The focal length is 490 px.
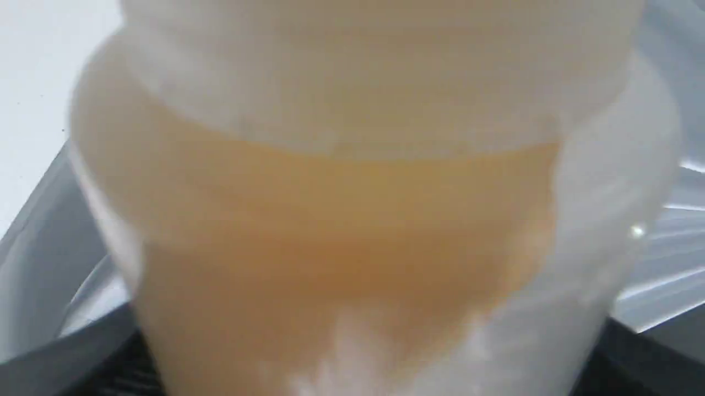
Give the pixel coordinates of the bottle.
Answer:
[352,220]

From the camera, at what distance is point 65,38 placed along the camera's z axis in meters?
0.31

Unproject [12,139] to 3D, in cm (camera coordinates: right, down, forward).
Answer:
(-23.3, -3.1, 33.8)

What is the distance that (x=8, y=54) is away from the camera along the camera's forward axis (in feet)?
0.92

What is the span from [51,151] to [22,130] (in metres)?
0.05

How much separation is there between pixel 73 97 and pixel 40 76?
0.120ft

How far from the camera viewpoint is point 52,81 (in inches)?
12.87

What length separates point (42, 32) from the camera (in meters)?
0.29

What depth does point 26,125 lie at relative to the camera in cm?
33.7

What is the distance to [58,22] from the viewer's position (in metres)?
0.29

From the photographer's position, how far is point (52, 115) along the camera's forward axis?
0.35 metres

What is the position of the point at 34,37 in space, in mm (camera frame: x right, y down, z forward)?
(-186, -87, 288)

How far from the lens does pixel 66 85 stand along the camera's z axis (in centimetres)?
34.2

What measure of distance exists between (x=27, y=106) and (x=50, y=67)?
3.3 centimetres
